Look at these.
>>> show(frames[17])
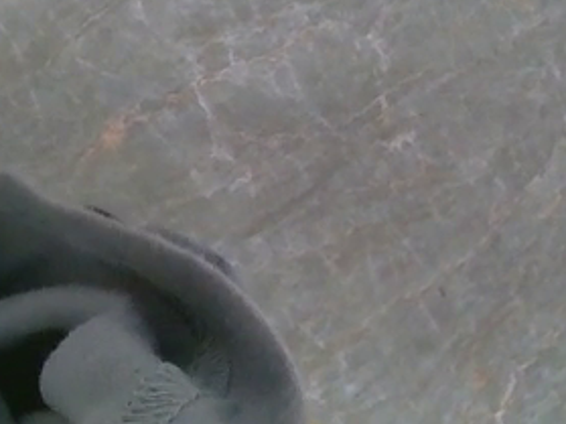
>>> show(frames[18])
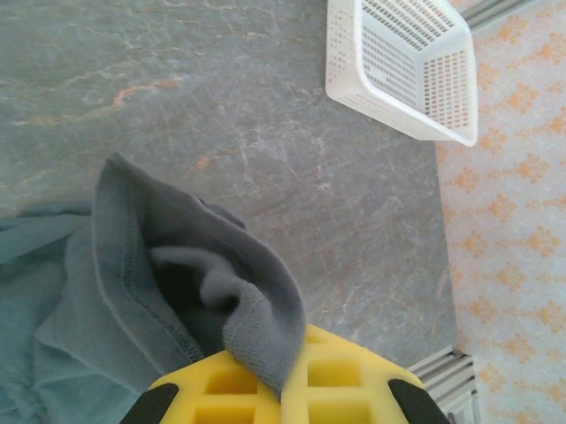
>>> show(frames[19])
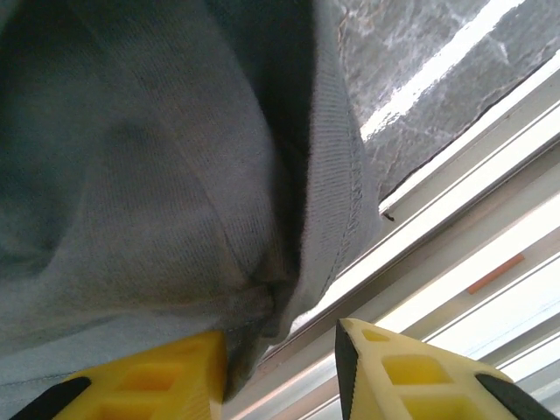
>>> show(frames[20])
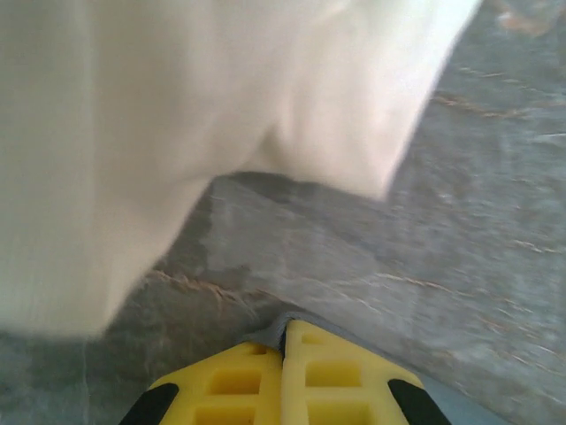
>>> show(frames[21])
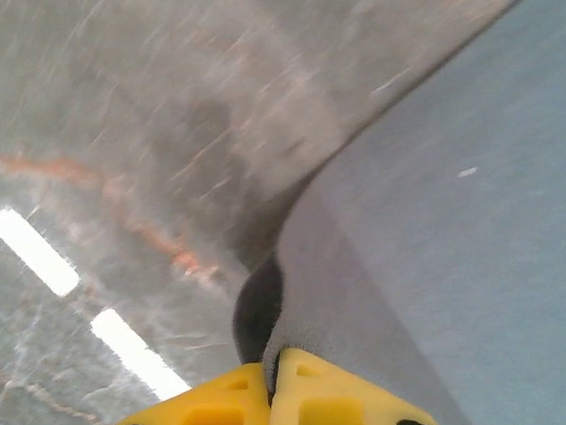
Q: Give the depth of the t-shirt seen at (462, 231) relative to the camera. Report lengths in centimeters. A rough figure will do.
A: 17 centimeters
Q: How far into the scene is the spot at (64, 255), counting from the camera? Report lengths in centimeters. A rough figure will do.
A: 14 centimeters
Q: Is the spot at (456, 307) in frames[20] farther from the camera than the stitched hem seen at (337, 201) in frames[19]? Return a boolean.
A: true
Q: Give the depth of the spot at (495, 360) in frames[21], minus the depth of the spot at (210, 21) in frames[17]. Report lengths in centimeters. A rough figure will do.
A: -28 centimeters
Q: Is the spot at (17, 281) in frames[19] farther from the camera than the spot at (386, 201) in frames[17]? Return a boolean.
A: false
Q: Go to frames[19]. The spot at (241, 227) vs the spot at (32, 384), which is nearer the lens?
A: the spot at (241, 227)
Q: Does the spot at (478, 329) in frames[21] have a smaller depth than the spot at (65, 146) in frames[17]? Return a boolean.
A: true
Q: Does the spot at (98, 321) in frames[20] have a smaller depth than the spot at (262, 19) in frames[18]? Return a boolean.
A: true
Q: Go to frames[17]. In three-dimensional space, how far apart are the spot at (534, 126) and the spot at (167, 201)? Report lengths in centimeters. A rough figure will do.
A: 32 centimeters
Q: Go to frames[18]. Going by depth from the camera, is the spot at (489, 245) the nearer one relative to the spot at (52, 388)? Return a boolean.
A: false
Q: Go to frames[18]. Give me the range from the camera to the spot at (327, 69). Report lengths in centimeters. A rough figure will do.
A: 56 centimeters
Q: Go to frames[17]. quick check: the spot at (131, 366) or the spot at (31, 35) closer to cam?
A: the spot at (131, 366)
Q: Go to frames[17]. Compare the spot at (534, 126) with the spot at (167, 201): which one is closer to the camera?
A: the spot at (167, 201)
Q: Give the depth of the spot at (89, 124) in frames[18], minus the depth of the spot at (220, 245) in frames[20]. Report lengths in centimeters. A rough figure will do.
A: 26 centimeters
